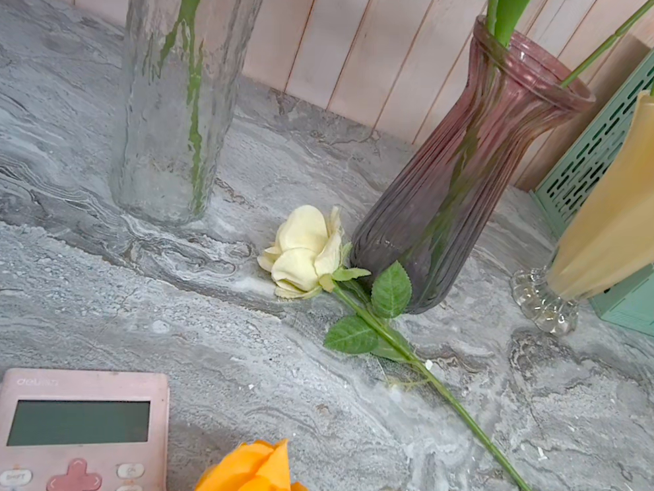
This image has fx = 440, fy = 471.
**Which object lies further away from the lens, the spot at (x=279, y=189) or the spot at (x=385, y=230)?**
The spot at (x=279, y=189).

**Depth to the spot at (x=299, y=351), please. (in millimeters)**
327 millimeters.

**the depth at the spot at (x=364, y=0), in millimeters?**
582 millimeters.

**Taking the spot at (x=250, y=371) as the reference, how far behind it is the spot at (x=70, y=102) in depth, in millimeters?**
118 millimeters.

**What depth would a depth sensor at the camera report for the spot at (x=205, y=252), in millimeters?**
358 millimeters.

